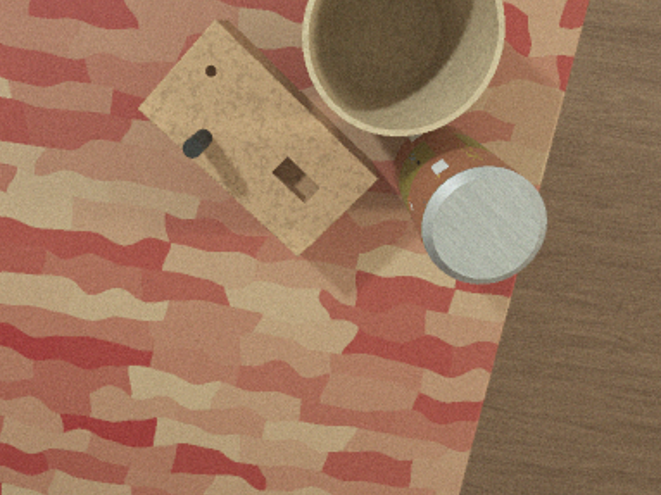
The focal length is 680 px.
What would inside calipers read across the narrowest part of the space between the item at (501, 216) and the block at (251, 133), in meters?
0.013

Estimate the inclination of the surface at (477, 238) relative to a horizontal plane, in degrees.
0

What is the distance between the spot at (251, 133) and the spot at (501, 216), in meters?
0.143

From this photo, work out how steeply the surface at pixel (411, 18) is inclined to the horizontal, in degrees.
0

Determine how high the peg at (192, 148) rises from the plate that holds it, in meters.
0.034

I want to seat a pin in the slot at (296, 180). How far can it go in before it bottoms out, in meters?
0.017

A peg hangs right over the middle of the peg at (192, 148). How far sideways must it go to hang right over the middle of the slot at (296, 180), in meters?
0.055

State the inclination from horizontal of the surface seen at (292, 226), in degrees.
0

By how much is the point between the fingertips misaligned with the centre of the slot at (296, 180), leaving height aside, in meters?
0.019

